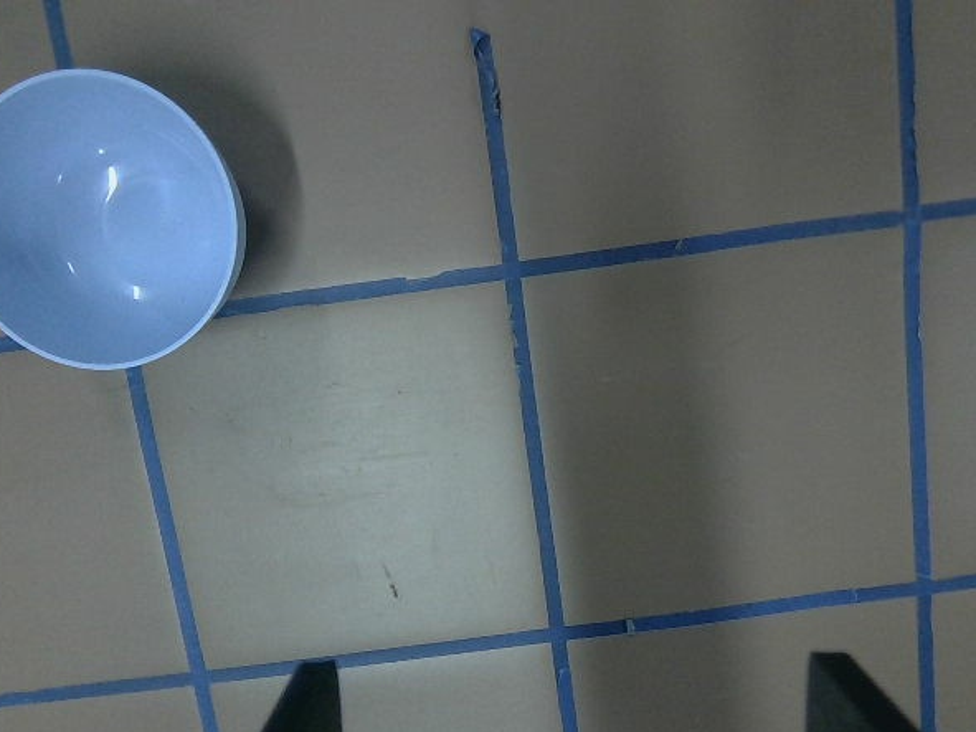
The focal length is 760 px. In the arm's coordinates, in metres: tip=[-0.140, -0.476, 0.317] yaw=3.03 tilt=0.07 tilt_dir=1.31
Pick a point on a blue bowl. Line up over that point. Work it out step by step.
Blue bowl: at (113, 230)
Going straight down, the gripper lands at: (533, 403)
Offset right in the image ≈ -0.245 m
Offset up in the image ≈ 0.107 m
Image right, in the arm's axes = (cos(yaw), sin(yaw)) = (cos(3.03), sin(3.03)) = (-0.994, 0.111)
Image up, in the arm's axes = (-sin(yaw), cos(yaw)) = (-0.111, -0.994)
Move = offset right × image right + offset up × image up = -0.245 × (-0.994, 0.111) + 0.107 × (-0.111, -0.994) = (0.232, -0.134) m
Goal = tip + move = (-0.140, -0.476) + (0.232, -0.134) = (0.092, -0.610) m
Length of the move = √(0.232² + (-0.134)²) = 0.268 m
Already lined up (within 0.02 m)? 0.268 ≥ 0.02, so no
